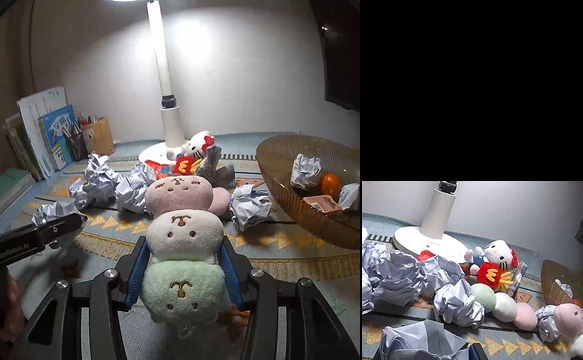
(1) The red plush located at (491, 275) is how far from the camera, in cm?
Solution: 28.1 centimetres
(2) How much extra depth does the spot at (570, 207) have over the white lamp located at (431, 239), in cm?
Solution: 15.6 centimetres
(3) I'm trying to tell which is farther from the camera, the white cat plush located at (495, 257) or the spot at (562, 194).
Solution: The spot at (562, 194)
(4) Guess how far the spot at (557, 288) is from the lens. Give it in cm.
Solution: 29.7 centimetres
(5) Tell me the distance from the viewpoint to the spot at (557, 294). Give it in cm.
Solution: 29.7 centimetres
